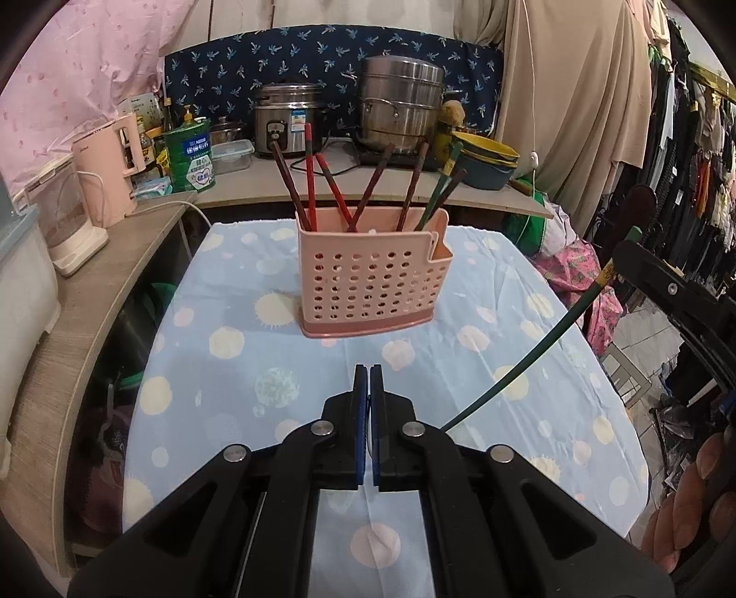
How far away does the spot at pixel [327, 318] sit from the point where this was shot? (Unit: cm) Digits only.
33
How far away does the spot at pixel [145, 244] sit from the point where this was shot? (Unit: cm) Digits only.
39
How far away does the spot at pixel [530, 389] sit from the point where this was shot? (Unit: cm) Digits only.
32
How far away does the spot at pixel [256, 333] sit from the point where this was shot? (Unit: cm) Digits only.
34
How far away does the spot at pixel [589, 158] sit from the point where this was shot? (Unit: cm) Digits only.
88
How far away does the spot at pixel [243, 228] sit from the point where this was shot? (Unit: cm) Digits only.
52
